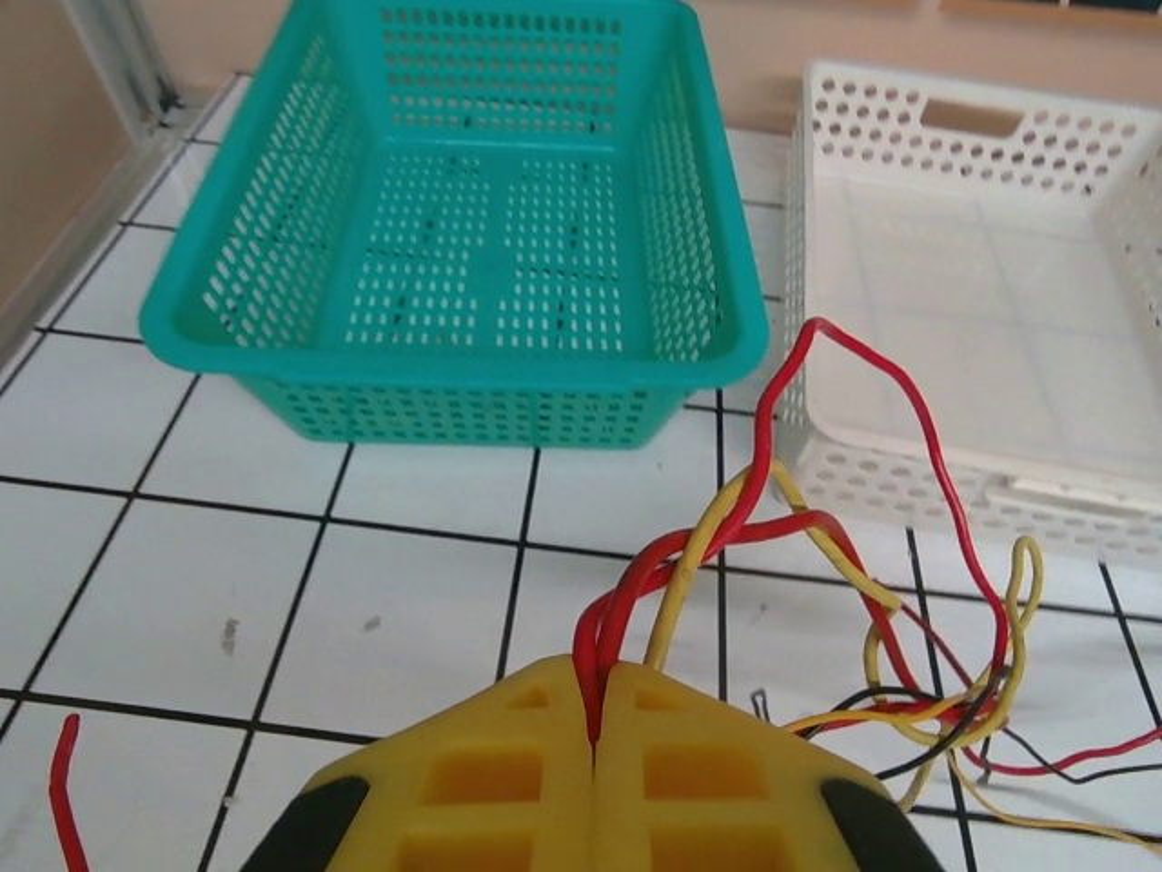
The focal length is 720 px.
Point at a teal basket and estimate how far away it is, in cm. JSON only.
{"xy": [462, 231], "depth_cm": 48.7}
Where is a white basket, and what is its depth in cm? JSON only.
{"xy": [990, 255], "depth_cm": 50.6}
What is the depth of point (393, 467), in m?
0.38
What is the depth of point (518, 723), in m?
0.07
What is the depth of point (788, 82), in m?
0.56
